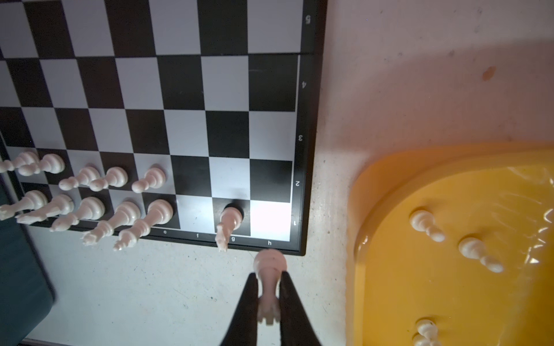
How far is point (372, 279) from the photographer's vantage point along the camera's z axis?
0.175 metres

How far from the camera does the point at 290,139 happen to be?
136 millimetres

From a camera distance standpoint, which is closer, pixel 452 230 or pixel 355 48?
pixel 355 48

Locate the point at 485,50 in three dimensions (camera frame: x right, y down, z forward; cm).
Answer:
(13.4, -7.0, 11.9)

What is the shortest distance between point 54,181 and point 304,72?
234 millimetres

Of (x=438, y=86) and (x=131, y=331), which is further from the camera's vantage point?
(x=131, y=331)

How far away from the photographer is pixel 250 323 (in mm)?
64

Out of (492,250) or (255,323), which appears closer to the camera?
(255,323)

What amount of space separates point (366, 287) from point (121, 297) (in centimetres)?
28.0

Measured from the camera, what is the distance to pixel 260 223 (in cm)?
15.8

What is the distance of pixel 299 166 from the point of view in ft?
0.460

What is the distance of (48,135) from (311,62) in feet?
0.715

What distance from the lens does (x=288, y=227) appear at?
0.156 metres

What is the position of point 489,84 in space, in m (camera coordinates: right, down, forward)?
(0.142, -0.052, 0.124)

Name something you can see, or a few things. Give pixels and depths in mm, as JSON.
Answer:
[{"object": "white rook", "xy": [269, 287], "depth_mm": 88}]

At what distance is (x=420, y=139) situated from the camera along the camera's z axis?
0.454 ft

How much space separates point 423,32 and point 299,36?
0.078 meters

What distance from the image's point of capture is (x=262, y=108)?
0.433ft
